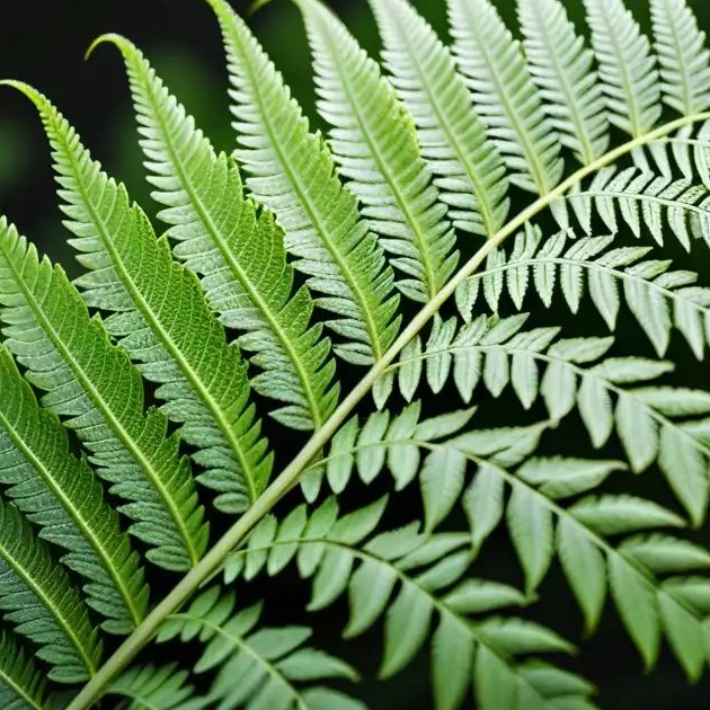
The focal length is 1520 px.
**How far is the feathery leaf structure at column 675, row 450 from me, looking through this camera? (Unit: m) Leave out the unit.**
0.370

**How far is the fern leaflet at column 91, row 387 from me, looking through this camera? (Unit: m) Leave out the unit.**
0.401

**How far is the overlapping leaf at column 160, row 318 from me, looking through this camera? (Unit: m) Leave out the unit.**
0.406

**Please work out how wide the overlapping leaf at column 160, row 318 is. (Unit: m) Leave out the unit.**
0.026

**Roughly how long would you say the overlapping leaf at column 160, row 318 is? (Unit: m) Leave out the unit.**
0.125

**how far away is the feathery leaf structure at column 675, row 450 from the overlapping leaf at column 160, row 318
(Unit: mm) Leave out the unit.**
141

